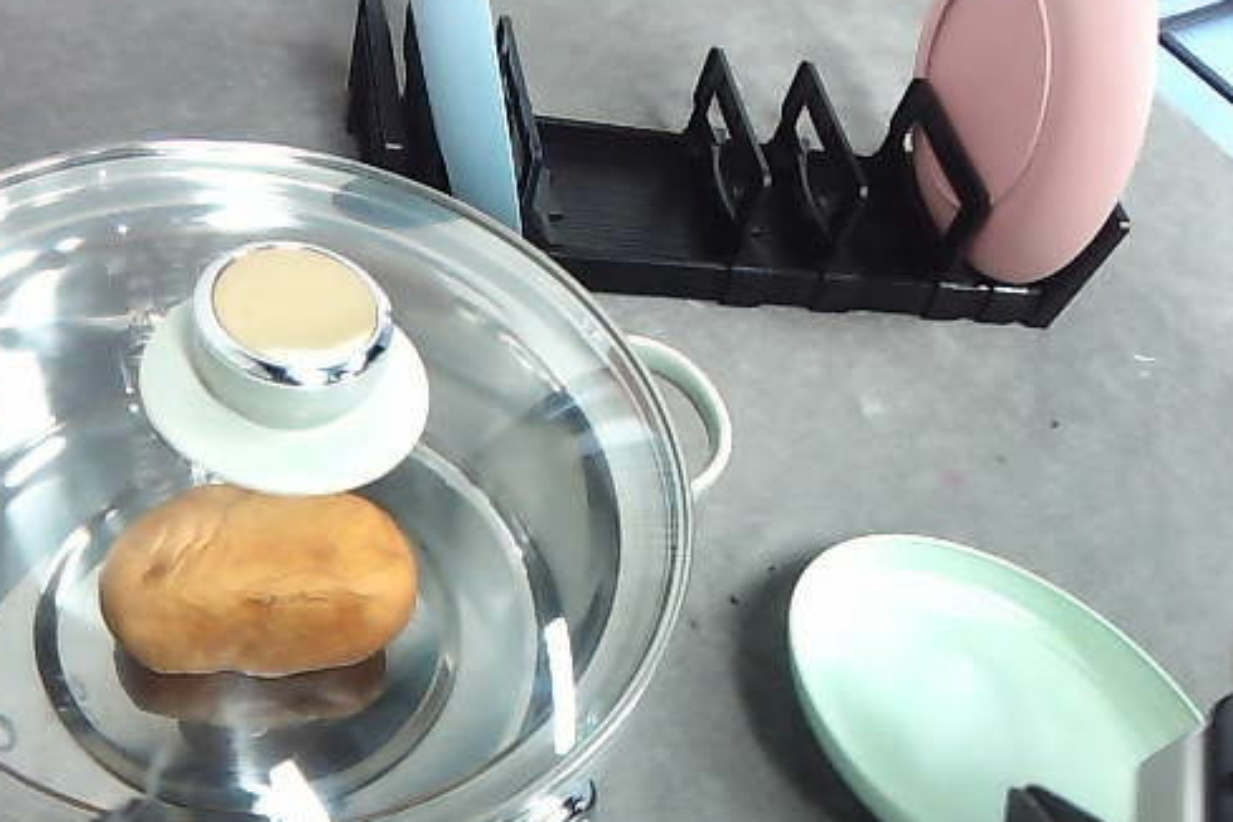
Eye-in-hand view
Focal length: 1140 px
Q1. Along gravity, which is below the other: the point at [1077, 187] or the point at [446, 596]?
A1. point at [446, 596]

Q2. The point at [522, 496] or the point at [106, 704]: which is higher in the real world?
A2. point at [522, 496]

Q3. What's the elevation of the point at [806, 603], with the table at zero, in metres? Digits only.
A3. 0.020

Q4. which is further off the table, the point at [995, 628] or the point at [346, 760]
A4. point at [346, 760]

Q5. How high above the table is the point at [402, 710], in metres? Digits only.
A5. 0.034

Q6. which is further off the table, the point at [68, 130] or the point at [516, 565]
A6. point at [516, 565]

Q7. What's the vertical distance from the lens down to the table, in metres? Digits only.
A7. 0.400

